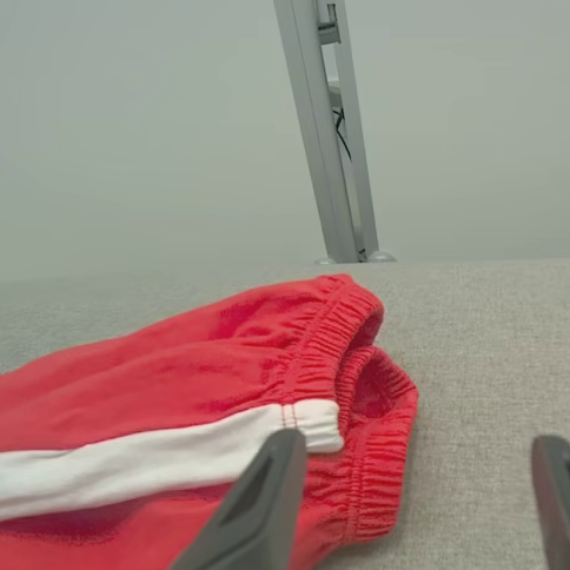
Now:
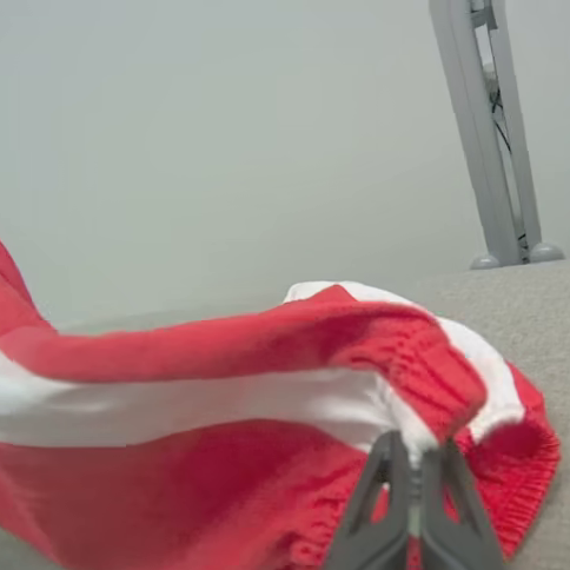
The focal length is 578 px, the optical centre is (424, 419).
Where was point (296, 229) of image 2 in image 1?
[127, 214]
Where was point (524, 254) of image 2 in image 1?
[361, 258]
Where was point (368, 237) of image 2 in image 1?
[205, 230]
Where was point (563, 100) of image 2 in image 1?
[400, 121]
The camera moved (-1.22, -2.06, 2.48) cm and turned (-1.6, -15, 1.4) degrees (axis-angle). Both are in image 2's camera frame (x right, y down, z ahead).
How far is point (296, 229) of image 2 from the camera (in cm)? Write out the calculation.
Same point in image 1: (127, 214)
Lens distortion: small
With the camera's turn undone = (127, 214) rotated by (1.6, 15, -1.4) degrees = (293, 220)
Parallax in y = 220 - 229 = -9 px, too small to triangulate
Depth ≈ 75.9 cm
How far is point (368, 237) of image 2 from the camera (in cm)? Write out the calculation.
Same point in image 1: (205, 230)
Lens distortion: small
With the camera's turn undone = (205, 230) rotated by (1.6, 15, -1.4) degrees = (360, 228)
Parallax in y = 228 - 237 = -9 px, too small to triangulate
Depth ≈ 72.8 cm
